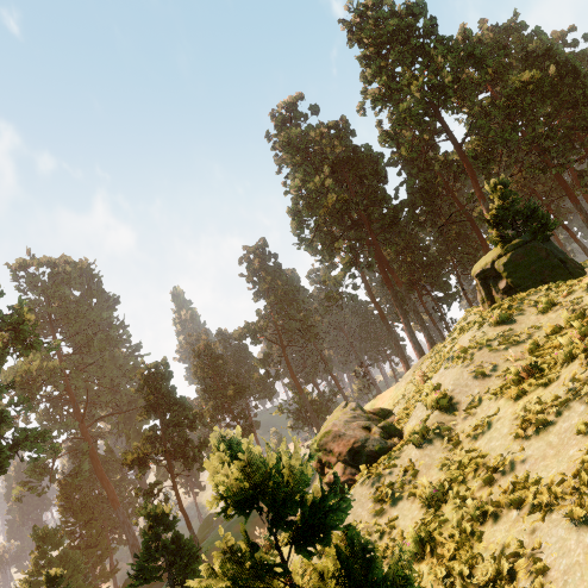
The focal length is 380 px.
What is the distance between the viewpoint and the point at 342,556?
236cm

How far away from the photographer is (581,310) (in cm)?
1059

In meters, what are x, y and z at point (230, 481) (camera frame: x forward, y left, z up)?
(2.05, 0.34, -1.03)

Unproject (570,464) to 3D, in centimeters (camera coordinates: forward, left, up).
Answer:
(584, -455, -280)

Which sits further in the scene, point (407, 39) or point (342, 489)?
point (407, 39)

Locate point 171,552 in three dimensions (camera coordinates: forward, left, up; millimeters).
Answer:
(21000, 6801, -14602)

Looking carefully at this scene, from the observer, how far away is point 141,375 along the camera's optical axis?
43.9 meters

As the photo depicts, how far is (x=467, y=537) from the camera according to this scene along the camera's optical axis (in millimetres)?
6571

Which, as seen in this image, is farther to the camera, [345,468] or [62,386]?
[62,386]

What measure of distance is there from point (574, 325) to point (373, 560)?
378 inches

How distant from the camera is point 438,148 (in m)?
46.5

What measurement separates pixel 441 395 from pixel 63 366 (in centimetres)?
5973

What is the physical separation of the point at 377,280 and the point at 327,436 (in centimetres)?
6877

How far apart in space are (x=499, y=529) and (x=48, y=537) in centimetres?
5818

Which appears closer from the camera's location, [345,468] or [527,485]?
[527,485]

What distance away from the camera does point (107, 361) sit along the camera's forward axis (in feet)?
234

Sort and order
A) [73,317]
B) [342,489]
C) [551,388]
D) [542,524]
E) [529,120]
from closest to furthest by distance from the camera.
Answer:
[542,524] < [551,388] < [342,489] < [529,120] < [73,317]

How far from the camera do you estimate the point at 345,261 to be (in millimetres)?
40999

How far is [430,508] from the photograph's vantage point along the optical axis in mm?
8060

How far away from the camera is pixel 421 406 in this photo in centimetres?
1318

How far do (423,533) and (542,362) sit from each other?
543cm

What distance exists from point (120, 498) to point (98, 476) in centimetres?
1074

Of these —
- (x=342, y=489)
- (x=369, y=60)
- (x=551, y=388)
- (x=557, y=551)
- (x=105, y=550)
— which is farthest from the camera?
(x=105, y=550)
